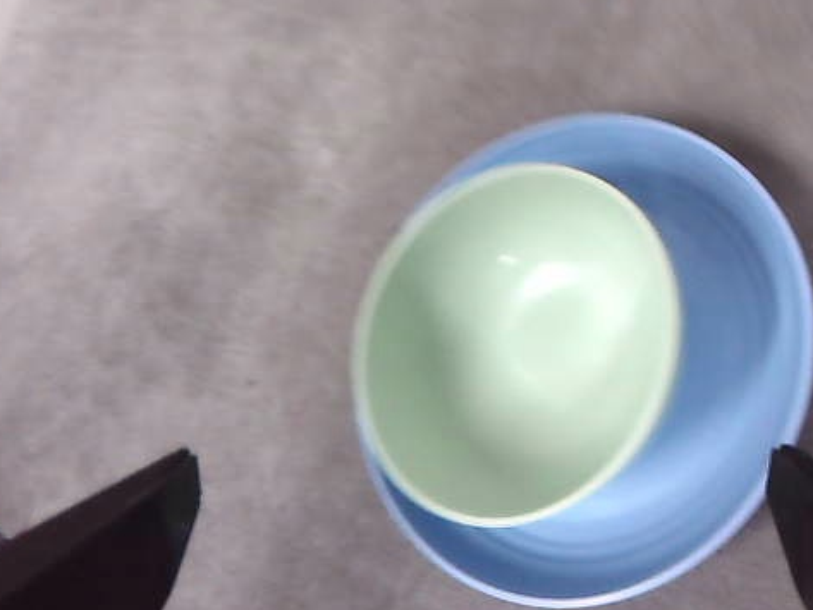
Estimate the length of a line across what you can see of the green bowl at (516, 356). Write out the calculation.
Physical size ≈ 13.5 cm
Edge pixels: (516, 165), (516, 523)
Size in the image = 523 − 165 = 358 px
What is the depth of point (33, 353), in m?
0.56
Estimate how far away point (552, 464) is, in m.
0.32
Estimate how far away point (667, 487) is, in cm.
30.0
